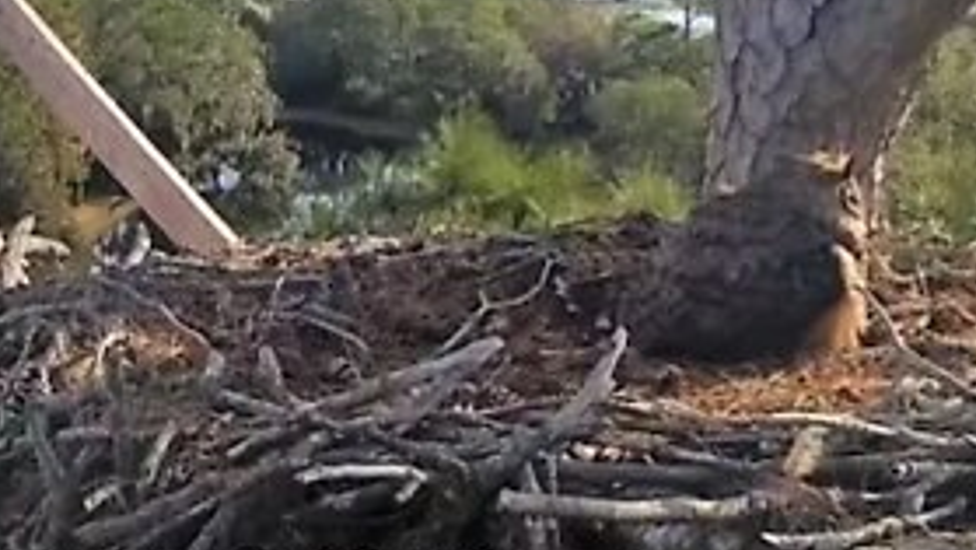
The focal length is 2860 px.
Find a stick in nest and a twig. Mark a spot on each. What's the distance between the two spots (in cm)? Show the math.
Stick in nest: pixel (634, 506), depth ≈ 444.0 cm
Twig: pixel (921, 439), depth ≈ 469.0 cm
Offset in the image plane ≈ 46.1 cm
Depth offset = 469.0 - 444.0 = 25.0 cm
Distance = √(offset in the image plane² + depth offset²) = √(46.1² + 25.0²) = 52.4 cm
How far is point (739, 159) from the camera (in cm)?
543.7
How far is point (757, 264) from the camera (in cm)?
540.2
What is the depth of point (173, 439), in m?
4.705
